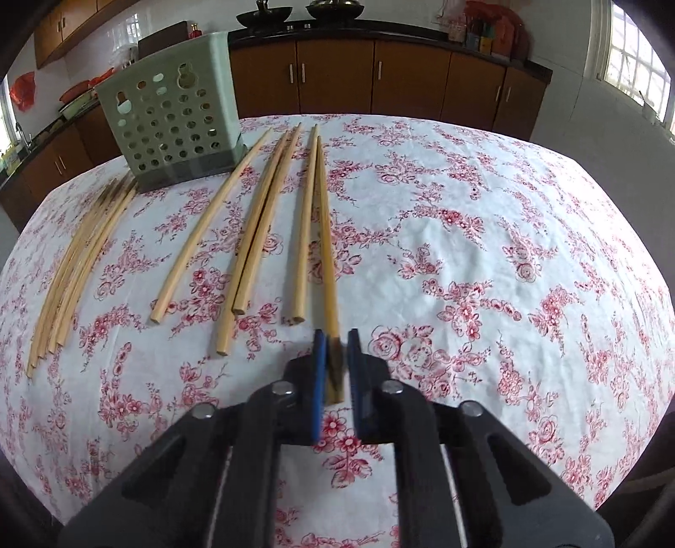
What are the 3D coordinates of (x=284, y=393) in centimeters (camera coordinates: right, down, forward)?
(-1.7, 3.8, 7.5)

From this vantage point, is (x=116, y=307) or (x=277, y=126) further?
(x=277, y=126)

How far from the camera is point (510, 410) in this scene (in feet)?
0.34

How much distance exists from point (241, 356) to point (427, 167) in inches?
9.22

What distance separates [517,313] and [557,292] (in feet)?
0.18

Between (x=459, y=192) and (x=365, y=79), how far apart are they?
1214 mm

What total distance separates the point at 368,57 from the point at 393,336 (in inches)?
53.13

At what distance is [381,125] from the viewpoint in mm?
293

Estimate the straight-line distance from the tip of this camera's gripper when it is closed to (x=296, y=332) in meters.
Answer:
0.02

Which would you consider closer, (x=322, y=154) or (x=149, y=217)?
(x=149, y=217)

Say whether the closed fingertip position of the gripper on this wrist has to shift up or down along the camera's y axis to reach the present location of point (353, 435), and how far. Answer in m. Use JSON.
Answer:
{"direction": "down", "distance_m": 0.036}

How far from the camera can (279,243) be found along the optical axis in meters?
0.17

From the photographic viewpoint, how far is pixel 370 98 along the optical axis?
3.650 feet

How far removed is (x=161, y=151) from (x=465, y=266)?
0.931ft

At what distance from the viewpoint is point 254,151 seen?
0.24 m

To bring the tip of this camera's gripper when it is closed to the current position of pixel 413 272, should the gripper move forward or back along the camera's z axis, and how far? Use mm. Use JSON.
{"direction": "forward", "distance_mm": 26}

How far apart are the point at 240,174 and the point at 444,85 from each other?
1394 mm

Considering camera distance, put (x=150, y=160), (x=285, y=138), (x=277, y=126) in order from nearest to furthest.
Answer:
(x=150, y=160) → (x=285, y=138) → (x=277, y=126)

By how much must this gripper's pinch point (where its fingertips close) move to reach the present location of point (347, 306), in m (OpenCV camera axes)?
(0.005, -0.020, 0.013)

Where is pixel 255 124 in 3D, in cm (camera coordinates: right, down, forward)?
(-10.9, -20.5, 29.7)

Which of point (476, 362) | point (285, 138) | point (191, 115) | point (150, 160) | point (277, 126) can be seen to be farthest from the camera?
point (277, 126)

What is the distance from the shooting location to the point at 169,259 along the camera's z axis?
160 millimetres

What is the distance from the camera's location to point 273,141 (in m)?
0.27

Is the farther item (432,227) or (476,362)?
(432,227)

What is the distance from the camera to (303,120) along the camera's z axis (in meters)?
0.30

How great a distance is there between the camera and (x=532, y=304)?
0.14 metres

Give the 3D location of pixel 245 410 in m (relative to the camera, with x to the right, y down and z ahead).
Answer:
(-0.027, 0.040, 0.066)
